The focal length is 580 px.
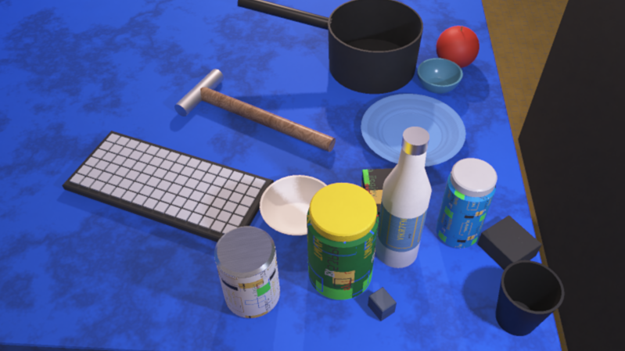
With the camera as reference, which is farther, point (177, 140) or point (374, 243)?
point (177, 140)

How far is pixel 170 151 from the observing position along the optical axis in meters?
0.940

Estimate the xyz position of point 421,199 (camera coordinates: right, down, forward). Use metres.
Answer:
(0.132, 0.029, 0.701)

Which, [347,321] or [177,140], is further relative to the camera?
[177,140]

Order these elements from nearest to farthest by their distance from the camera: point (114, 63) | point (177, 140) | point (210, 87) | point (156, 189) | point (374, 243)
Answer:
point (374, 243) → point (156, 189) → point (177, 140) → point (210, 87) → point (114, 63)

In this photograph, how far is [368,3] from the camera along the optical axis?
1.091 m

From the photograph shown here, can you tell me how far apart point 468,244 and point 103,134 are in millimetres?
625

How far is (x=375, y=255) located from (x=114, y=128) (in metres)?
0.504

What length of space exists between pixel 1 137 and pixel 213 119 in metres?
0.358

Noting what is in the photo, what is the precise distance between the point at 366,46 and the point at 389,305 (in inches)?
22.76

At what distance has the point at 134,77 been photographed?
108.7 cm

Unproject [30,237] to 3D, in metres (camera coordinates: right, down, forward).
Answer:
(-0.413, 0.090, 0.849)

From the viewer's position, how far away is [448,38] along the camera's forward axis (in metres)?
1.046

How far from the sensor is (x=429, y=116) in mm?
999

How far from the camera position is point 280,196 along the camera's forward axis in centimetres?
88.2

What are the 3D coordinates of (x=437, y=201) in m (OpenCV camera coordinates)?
(0.192, 0.040, 0.883)

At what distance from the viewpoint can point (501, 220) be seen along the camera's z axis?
2.690 feet

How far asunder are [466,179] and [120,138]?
0.563 meters

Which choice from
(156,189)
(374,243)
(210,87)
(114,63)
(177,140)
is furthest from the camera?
(114,63)

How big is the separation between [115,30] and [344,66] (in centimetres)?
50.0

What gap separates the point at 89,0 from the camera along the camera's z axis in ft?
4.135

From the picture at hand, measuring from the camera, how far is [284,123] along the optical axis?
0.964 meters
